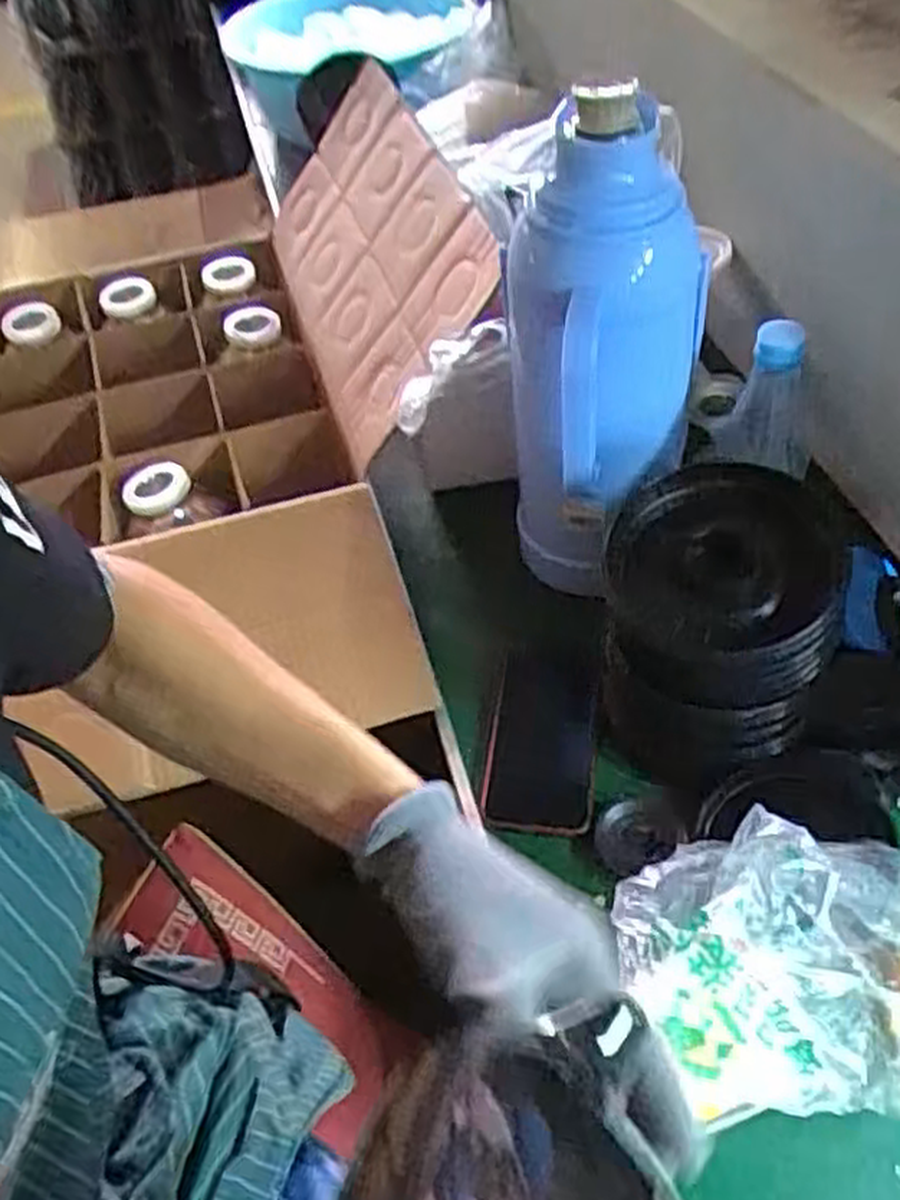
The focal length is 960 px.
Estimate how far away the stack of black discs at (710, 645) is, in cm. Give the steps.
Edge pixels: (708, 464), (708, 791)
True size ≈ 21.5 cm
Size in pixels = 791 - 464 = 327 px
Depth = focal length · true size / size in pixels = 960 · 21.5 / 327 = 63.1 cm
